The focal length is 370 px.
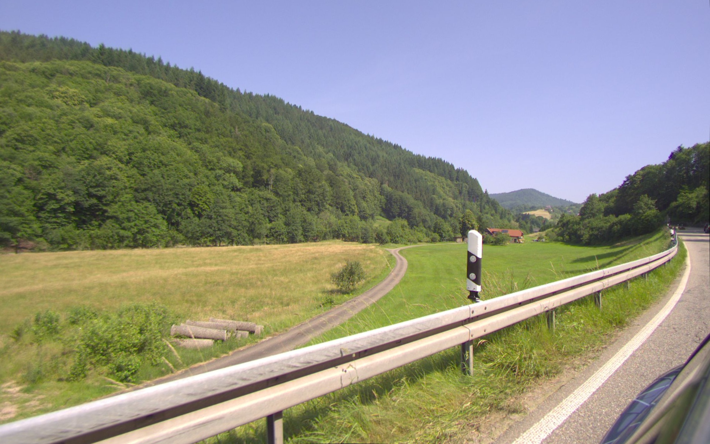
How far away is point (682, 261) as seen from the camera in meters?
13.7

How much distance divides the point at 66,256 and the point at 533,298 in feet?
286

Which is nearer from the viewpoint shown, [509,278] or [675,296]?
[675,296]

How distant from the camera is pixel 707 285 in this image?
9.24 meters

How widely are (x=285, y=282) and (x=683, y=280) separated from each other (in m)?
50.9

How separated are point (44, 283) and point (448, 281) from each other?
5846 cm

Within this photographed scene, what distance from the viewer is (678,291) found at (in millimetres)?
8381

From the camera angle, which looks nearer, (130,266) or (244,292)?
(244,292)

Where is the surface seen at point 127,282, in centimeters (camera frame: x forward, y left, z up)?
(4691, 2845, -792)

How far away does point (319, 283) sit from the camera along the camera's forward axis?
189 ft

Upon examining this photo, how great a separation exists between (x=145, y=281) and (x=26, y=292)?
11.7 metres

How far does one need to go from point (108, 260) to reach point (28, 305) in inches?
1653

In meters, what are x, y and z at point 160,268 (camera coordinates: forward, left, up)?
(65.52, 33.86, -8.75)

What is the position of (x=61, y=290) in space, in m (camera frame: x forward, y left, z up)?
(41.54, 32.70, -7.90)

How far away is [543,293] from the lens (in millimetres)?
35067

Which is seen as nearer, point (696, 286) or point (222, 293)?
point (696, 286)

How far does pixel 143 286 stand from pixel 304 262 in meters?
36.6

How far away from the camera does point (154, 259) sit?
256 feet

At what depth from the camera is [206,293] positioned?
151 feet

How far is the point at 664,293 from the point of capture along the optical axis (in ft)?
26.1

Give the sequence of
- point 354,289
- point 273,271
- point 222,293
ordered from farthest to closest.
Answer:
point 273,271 → point 354,289 → point 222,293

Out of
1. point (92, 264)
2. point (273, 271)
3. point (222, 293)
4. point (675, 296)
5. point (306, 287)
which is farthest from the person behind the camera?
point (92, 264)

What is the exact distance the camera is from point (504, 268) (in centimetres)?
7820
